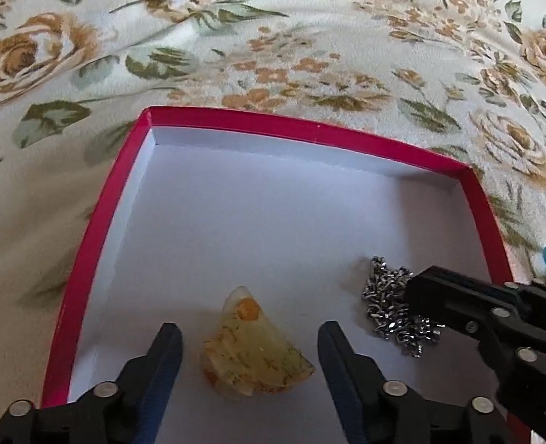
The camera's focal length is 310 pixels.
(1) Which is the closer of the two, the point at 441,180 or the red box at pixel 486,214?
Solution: the red box at pixel 486,214
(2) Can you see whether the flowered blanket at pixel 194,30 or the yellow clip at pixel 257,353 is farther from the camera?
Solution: the flowered blanket
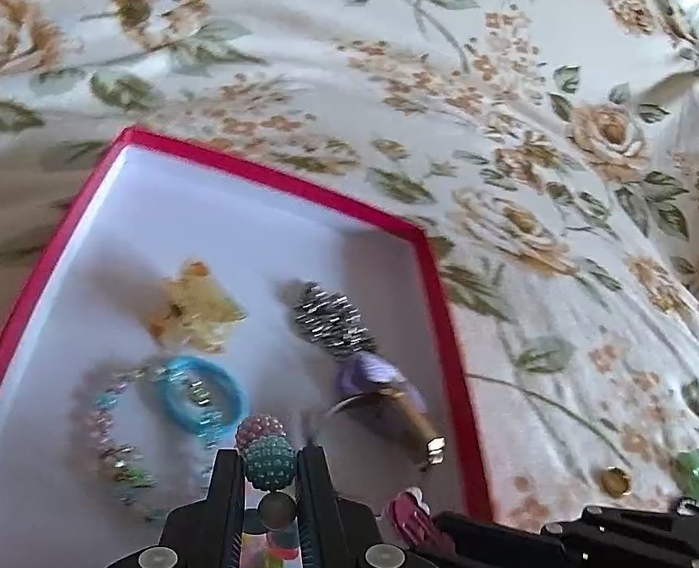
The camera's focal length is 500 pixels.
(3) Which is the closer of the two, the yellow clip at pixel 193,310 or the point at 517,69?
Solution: the yellow clip at pixel 193,310
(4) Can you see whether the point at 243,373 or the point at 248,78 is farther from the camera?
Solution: the point at 248,78
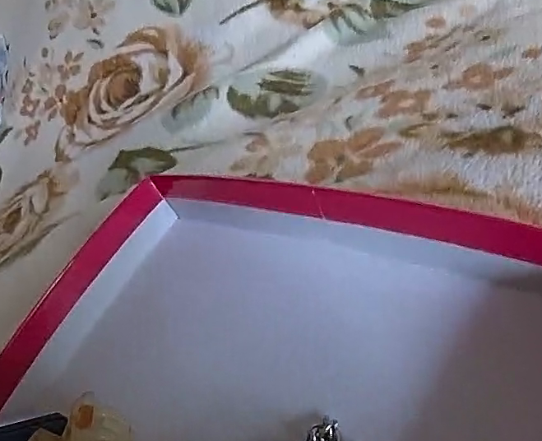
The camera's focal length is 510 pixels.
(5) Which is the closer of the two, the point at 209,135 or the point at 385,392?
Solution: the point at 385,392
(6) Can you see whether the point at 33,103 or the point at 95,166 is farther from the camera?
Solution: the point at 33,103
